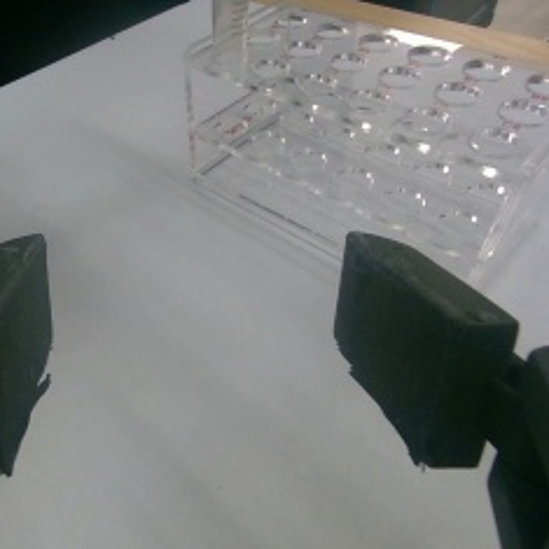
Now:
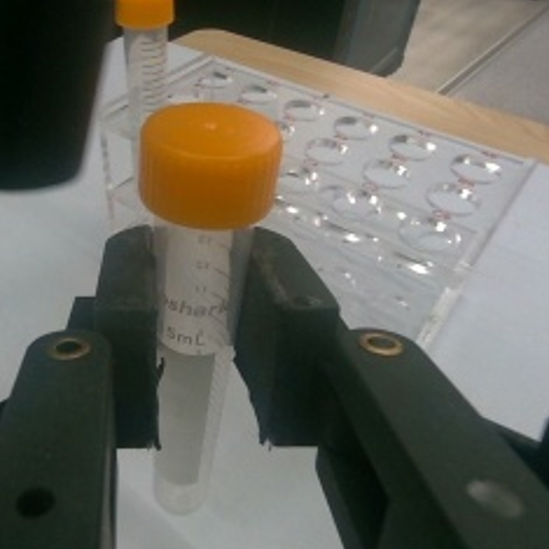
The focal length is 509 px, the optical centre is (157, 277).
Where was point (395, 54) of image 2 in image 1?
[486, 11]
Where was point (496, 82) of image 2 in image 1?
out of view
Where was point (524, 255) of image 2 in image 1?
out of view
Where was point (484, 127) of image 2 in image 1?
out of view
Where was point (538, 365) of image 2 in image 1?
out of view
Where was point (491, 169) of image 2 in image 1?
out of view
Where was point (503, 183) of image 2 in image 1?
out of view
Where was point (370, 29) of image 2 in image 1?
out of view
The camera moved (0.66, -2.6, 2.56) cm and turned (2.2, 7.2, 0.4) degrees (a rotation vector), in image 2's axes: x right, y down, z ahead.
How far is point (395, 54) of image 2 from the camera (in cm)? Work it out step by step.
Match in image 1: (486, 11)
Lens distortion: small
Corrected for the turn = (486, 11) rotated by (-2.2, -7.2, -0.4) degrees = (395, 50)
Parallax in y = 50 − 54 = -4 px, too small to triangulate
Depth ≈ 175.8 cm
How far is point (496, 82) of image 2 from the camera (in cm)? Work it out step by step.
Match in image 1: out of view, so can't triangulate
Depth ≈ 191.3 cm
